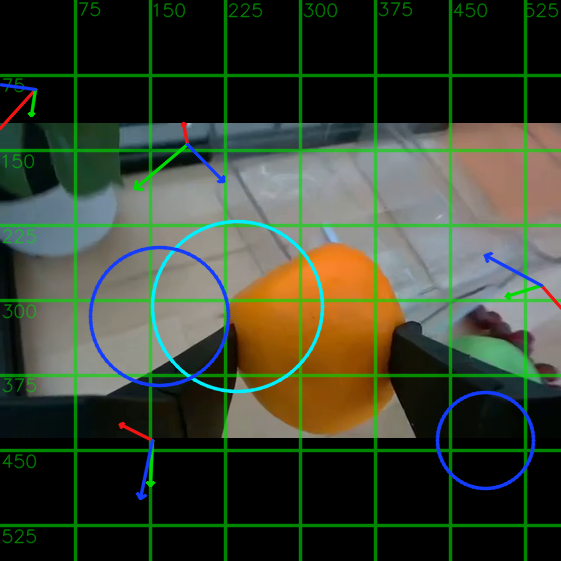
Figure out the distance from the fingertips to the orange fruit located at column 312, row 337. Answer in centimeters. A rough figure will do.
Around 2 centimeters to the orange fruit located at column 312, row 337.

